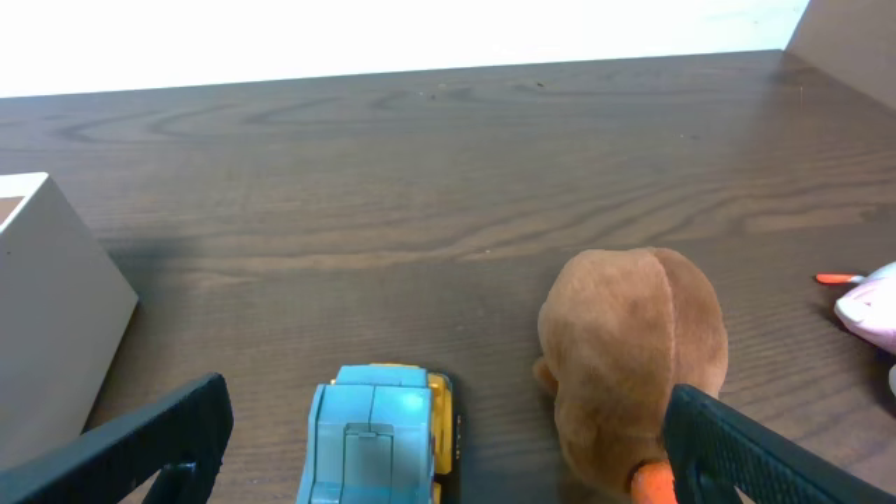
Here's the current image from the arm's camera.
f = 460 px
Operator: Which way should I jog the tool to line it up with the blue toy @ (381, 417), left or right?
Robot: left
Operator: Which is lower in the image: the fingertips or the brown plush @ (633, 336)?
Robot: the fingertips
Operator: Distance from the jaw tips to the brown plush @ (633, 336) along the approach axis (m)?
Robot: 0.081
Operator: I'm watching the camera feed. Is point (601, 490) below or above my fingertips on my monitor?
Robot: below
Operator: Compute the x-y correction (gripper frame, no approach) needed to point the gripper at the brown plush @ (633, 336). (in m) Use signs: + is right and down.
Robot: [0.077, 0.037]
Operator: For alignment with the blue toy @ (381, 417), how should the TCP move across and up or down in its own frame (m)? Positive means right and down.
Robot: [-0.022, 0.050]
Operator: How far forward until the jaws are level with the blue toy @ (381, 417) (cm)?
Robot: 5.0
